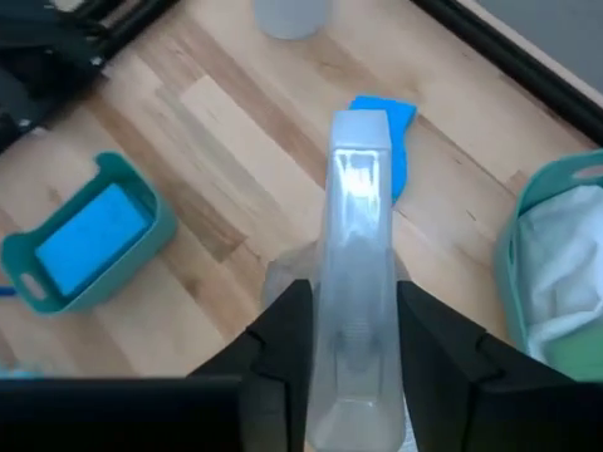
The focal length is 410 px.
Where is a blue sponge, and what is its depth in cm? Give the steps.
Location: (82, 249)
Edge pixels: (51, 276), (132, 203)
Apparent size = √((132 - 51)² + (276 - 203)²) = 109 px
Real size ≈ 10.6 cm
Distance from the camera = focal length × real size / apparent size = 410 × 10.6 / 109 = 39.9 cm
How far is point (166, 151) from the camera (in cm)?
46.0
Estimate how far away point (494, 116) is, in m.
0.424
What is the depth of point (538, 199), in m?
0.339
